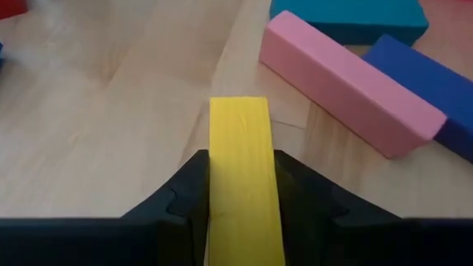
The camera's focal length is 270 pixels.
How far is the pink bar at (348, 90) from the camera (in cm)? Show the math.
Real span ≈ 7.2 cm
Edge pixels: (264, 34), (426, 142)
Apparent span = √((426 - 264)² + (142 - 34)²) = 195 px
Distance from the camera = focal length × real span / apparent span = 270 × 7.2 / 195 = 10.0 cm
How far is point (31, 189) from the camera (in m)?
0.10
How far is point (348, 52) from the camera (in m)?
0.10
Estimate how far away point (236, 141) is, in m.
0.10
